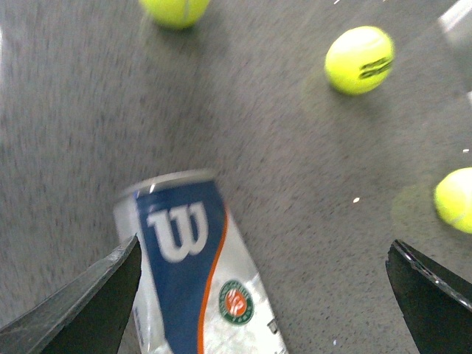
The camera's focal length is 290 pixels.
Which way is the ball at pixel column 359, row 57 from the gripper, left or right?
right

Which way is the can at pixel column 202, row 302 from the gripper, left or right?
left

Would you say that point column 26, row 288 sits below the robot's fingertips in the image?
yes

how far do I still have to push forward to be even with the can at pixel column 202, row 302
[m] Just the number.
0.04

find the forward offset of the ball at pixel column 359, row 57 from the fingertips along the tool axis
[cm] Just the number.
24

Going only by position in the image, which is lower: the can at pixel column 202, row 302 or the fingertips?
the can at pixel column 202, row 302

